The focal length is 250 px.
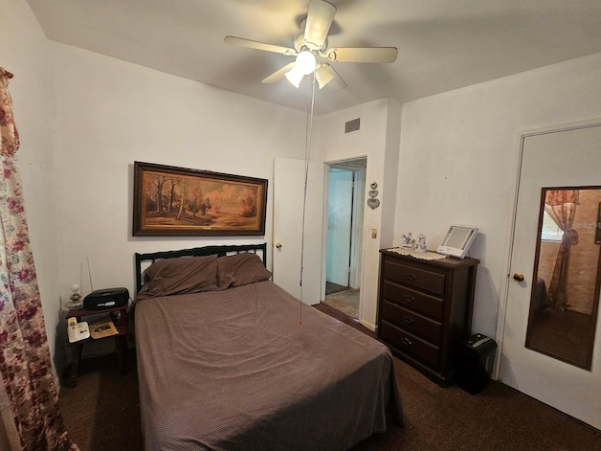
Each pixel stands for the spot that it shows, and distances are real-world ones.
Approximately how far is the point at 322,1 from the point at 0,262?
205 cm

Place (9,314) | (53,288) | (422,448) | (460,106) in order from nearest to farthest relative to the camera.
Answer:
(9,314) → (422,448) → (53,288) → (460,106)

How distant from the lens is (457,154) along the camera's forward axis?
8.06 ft

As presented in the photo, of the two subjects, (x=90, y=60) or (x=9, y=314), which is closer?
(x=9, y=314)

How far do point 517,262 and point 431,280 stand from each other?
28.7 inches

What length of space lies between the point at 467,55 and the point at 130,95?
2.94 meters

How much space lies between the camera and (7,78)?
3.92 feet

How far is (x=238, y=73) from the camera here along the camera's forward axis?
2419 mm

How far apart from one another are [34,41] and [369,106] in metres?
2.95

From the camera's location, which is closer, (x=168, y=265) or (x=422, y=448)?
(x=422, y=448)

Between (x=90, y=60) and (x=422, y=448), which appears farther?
(x=90, y=60)

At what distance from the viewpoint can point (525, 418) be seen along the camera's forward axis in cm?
181

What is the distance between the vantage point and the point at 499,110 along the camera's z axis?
7.19 feet

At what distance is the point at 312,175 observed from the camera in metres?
3.43

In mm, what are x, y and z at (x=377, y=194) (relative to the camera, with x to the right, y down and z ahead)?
(910, -360, 2903)

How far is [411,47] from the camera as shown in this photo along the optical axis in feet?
6.15

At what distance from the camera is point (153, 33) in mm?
1871

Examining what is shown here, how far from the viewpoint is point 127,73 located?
91.1 inches

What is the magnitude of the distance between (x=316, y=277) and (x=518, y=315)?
2226mm

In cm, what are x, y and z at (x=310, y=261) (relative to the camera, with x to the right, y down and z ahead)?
(14, 52, 352)

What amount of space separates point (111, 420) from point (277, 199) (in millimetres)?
2443

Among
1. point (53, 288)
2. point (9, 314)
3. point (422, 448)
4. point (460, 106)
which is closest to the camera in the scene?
point (9, 314)

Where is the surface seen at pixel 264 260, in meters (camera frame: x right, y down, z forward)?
(-0.46, 0.46, 3.19)
